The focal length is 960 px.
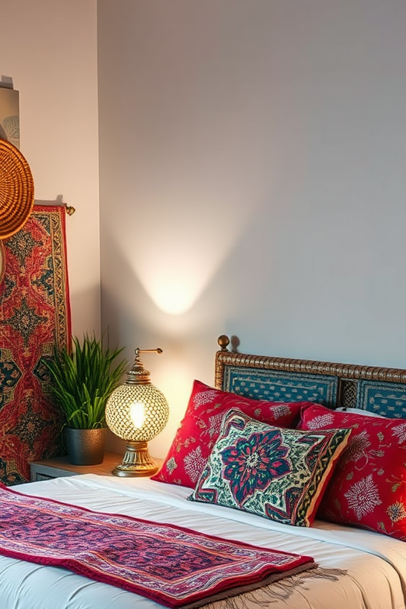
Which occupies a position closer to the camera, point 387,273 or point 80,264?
point 387,273

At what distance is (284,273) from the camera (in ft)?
13.9

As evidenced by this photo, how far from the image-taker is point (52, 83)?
4.86m

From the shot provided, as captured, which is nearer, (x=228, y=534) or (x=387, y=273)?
(x=228, y=534)

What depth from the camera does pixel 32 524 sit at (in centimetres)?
316

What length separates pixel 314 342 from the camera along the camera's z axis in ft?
13.6

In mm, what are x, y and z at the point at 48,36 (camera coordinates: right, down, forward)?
(-747, -1290, 4829)

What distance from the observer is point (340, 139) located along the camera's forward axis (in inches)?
159

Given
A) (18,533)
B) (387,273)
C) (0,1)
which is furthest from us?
(0,1)

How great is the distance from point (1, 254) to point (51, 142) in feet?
2.11

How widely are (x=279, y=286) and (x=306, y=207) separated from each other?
0.37 m

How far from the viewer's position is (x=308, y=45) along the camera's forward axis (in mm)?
4137

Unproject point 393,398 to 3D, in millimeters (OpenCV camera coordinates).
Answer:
(753, 370, 3771)

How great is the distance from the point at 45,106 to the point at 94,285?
92cm

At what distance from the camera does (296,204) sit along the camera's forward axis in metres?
4.19

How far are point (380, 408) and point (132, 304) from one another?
161 centimetres

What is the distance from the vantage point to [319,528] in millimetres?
3271

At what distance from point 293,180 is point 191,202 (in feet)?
2.03

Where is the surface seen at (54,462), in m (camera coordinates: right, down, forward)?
(-0.74, 0.78, 4.74)

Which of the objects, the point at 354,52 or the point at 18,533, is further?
the point at 354,52

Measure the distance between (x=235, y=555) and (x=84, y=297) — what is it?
8.02ft

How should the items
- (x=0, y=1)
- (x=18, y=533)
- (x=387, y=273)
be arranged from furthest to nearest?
1. (x=0, y=1)
2. (x=387, y=273)
3. (x=18, y=533)

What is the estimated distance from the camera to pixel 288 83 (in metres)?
4.21
